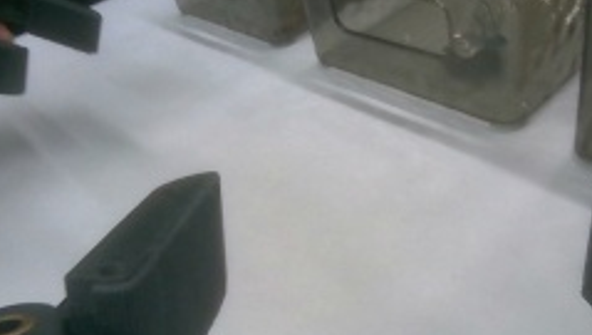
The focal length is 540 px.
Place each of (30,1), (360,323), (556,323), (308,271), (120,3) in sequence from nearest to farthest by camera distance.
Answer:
(556,323), (360,323), (308,271), (30,1), (120,3)

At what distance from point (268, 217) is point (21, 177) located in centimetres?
16.6

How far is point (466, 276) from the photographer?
0.651 ft

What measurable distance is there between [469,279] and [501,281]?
12 millimetres

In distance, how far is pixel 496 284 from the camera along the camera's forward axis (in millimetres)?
192

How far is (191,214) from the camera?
8.4cm

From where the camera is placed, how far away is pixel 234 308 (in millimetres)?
215

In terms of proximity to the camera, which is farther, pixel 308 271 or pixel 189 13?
pixel 189 13

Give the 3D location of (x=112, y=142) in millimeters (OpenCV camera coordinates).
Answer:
(-108, -15, 335)

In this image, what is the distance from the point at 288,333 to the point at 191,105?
0.19 metres

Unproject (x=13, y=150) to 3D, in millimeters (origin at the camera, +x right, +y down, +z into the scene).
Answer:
(-175, -11, 357)

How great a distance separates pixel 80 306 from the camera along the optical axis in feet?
0.22

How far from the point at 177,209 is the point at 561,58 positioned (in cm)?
23.4

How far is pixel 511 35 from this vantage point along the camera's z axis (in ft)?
0.73

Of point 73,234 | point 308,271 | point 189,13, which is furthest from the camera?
point 189,13

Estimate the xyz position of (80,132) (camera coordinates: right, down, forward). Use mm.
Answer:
(-134, -22, 354)

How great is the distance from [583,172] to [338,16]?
159 millimetres

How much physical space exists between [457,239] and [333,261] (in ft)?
0.17

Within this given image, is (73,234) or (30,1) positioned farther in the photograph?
(30,1)

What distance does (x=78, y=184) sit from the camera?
30.9 centimetres

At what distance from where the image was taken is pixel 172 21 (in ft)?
1.54

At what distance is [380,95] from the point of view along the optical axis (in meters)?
0.31

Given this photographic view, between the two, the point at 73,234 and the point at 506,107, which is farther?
the point at 73,234
